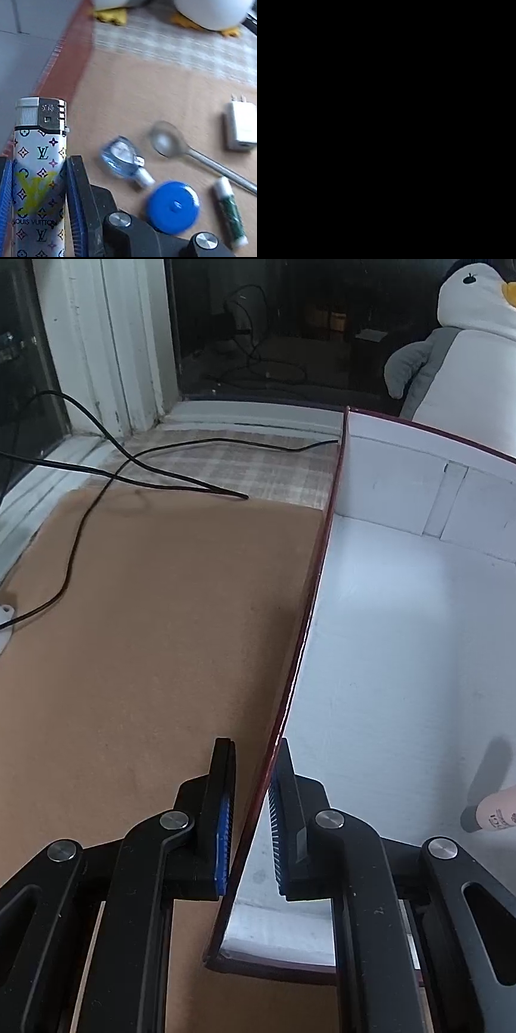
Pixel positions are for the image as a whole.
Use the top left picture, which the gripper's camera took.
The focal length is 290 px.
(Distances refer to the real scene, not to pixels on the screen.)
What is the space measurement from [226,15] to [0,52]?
0.989ft

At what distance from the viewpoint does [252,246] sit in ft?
0.852

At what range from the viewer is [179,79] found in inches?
13.42

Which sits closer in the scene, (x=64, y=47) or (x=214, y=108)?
(x=64, y=47)

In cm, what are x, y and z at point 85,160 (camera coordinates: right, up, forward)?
(-4.1, -3.1, 27.9)

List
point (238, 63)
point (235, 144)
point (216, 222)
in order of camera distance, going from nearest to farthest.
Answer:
point (216, 222) → point (235, 144) → point (238, 63)

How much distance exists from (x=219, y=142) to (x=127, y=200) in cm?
12.0

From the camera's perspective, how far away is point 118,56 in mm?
345

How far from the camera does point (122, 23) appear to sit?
371 mm

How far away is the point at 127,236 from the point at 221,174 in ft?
0.780

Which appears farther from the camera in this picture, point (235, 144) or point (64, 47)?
point (235, 144)

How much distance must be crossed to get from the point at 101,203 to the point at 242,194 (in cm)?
23.7

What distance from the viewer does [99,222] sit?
0.082 meters

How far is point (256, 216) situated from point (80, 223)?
255mm

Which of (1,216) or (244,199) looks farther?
(244,199)

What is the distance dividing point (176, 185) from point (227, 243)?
0.272 feet

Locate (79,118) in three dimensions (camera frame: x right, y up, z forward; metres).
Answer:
(-0.051, 0.010, 0.299)

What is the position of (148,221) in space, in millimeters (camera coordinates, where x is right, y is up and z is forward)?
(22, -85, 258)

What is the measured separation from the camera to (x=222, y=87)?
0.344 metres

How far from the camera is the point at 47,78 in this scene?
197 millimetres

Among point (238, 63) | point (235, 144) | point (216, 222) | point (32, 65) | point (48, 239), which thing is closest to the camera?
point (48, 239)

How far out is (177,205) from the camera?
0.841 feet

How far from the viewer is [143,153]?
0.291m
